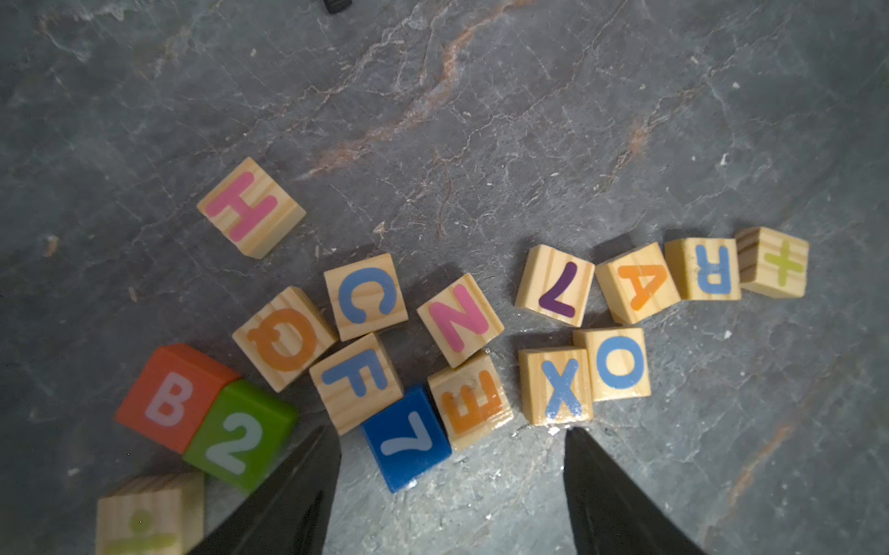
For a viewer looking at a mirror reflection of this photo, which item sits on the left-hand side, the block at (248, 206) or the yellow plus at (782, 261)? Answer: the yellow plus
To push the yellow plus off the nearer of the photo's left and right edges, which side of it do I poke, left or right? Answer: left
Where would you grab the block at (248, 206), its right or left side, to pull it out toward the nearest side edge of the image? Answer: left
